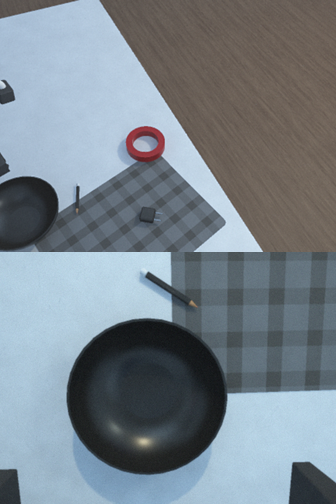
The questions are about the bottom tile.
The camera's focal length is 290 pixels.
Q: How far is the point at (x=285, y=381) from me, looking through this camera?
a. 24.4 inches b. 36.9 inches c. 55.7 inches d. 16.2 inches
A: d.
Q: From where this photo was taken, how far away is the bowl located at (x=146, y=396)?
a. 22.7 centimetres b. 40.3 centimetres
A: b.
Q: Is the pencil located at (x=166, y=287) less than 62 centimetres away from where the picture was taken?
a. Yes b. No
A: a.
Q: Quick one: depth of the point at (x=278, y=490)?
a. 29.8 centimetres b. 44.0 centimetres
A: b.
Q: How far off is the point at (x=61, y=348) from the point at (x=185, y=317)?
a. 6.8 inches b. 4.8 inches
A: a.
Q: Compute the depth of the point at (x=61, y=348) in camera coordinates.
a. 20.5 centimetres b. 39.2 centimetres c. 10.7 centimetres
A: b.
